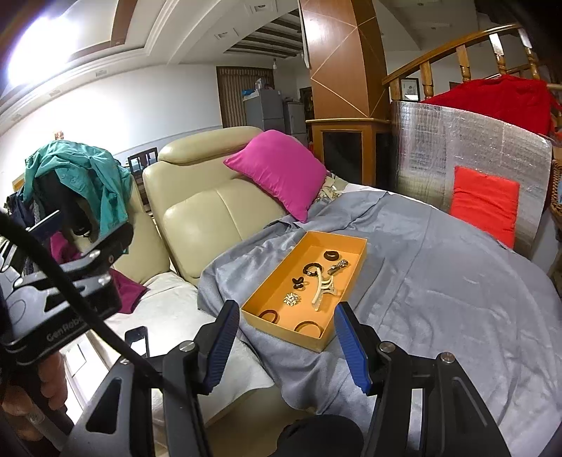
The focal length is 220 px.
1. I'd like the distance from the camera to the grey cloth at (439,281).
About 507 millimetres
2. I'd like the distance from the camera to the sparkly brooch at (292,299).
About 535 millimetres
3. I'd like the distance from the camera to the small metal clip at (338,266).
About 604 millimetres
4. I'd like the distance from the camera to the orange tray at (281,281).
About 599 millimetres
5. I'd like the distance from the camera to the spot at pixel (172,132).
About 3262 millimetres
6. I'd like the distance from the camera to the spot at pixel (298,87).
About 4502 millimetres
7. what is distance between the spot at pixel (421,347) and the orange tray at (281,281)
About 403 millimetres
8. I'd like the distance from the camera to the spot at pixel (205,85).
About 3292 millimetres
